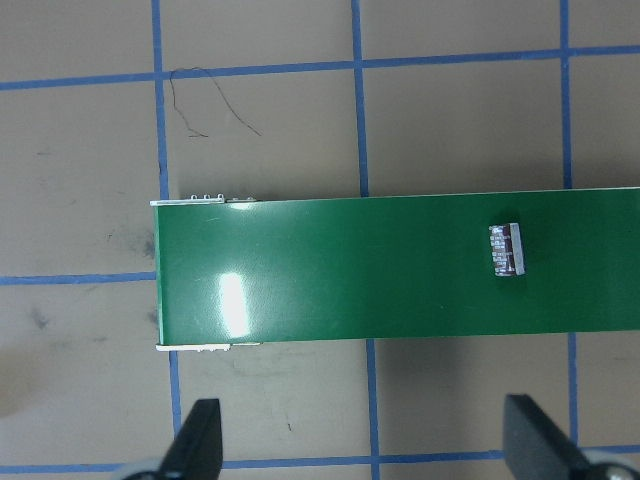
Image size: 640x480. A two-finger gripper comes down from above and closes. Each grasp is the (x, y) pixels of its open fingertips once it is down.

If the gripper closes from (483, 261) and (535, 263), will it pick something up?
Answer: Yes

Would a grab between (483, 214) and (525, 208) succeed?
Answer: No

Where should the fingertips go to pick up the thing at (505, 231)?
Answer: [[487, 251], [529, 246]]

